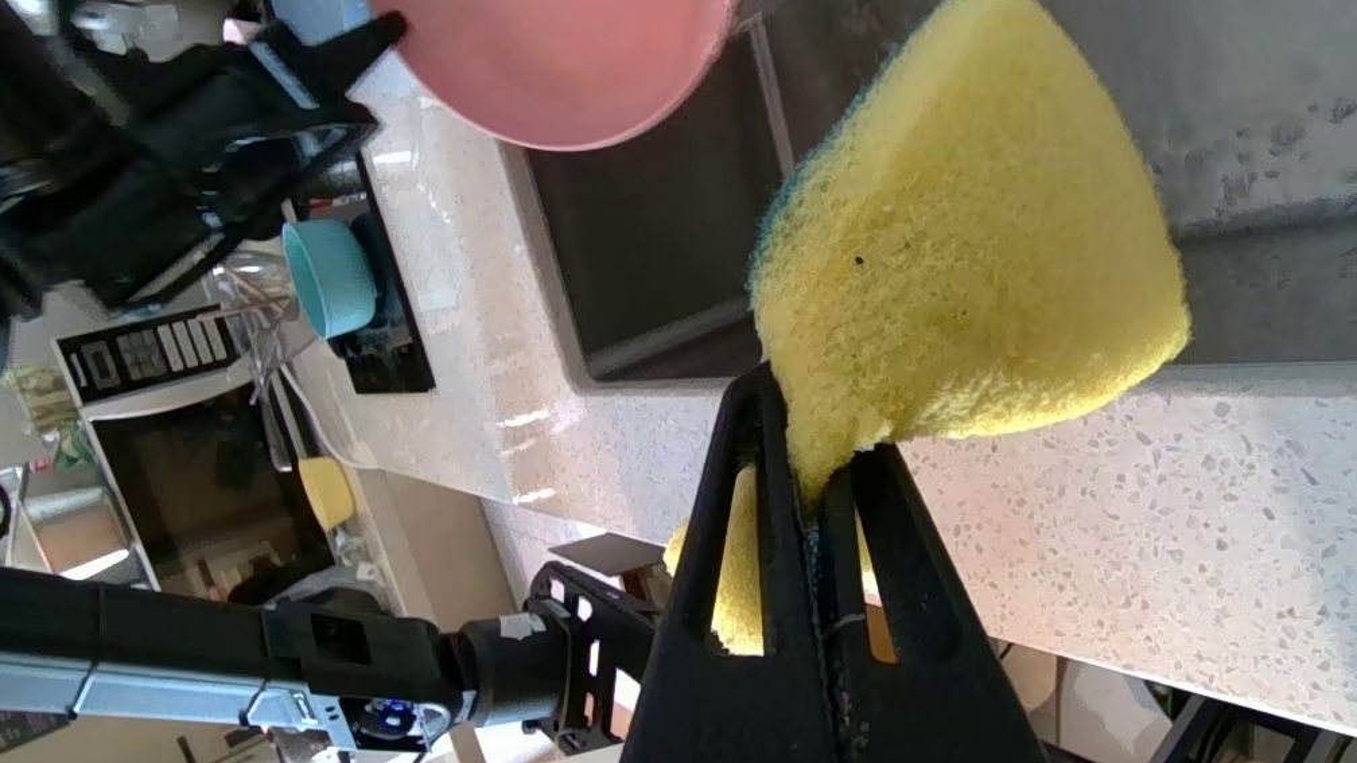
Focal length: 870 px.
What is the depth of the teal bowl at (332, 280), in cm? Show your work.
Real size ≈ 10.9 cm
Edges: (316, 220), (346, 332)
Apparent size = √((346 − 316)² + (332 − 220)²) = 116 px
Depth = focal length × real size ÷ apparent size = 870 × 10.9 ÷ 116 = 81.8 cm
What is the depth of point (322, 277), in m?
0.814
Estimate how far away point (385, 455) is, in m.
1.097
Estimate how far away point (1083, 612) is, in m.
0.296
